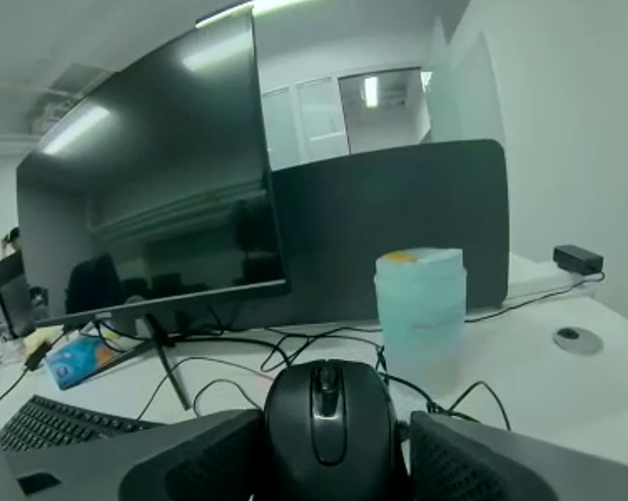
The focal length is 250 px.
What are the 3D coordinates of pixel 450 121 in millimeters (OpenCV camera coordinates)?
(1323, -1336, 2250)

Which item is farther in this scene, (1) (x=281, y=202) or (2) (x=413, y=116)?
(2) (x=413, y=116)

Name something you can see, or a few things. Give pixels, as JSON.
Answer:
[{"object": "keyboard", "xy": [70, 423]}, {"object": "black mouse", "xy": [331, 485]}]

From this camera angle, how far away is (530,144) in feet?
4.663

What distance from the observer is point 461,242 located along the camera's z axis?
34.4cm

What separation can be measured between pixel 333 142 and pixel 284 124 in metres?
0.657

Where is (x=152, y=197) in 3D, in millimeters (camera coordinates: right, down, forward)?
(-233, -81, 342)

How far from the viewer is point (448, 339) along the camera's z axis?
0.211m

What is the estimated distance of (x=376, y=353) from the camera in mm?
322

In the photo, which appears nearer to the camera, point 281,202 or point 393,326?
point 393,326

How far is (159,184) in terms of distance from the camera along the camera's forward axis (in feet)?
1.105

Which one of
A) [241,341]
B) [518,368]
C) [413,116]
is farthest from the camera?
[413,116]

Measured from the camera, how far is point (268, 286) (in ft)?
1.030

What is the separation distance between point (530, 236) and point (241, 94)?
214.1cm

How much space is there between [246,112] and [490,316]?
45.8 cm

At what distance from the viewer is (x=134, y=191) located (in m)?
0.348

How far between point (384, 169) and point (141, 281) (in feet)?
1.338

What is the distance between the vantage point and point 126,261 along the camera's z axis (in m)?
0.368
